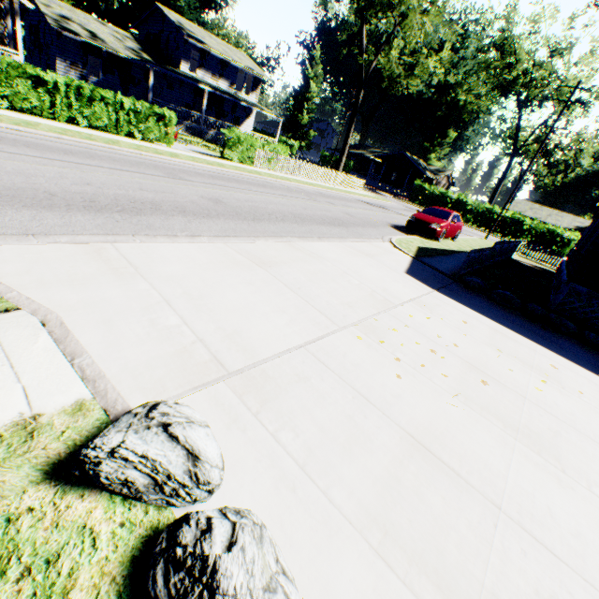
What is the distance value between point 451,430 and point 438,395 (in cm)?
57

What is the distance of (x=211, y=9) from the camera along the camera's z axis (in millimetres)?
43719

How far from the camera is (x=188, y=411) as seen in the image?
2.21 m

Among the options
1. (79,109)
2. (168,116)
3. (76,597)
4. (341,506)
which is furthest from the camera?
(168,116)

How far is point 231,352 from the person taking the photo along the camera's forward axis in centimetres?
343

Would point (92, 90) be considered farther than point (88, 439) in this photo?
Yes

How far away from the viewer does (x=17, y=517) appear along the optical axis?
169 centimetres

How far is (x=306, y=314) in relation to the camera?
15.5 ft

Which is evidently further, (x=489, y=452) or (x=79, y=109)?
(x=79, y=109)

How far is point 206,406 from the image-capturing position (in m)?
2.70

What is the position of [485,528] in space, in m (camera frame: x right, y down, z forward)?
(1.54, 1.90, 2.48)

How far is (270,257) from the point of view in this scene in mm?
6328

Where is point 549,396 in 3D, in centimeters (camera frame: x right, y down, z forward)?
(405, 157, 484)

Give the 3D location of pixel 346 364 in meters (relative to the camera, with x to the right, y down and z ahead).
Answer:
(0.62, 0.85, 3.91)

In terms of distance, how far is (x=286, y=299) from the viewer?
495 cm

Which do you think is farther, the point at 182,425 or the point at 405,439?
the point at 405,439

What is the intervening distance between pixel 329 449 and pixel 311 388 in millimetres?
729

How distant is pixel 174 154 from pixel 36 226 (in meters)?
11.9

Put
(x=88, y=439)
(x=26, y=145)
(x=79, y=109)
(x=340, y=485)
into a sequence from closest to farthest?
(x=88, y=439) → (x=340, y=485) → (x=26, y=145) → (x=79, y=109)

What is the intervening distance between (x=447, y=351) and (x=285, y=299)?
2919mm

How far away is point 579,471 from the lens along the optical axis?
3.47 metres

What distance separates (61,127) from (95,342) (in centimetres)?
1366

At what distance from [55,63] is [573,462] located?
3717cm
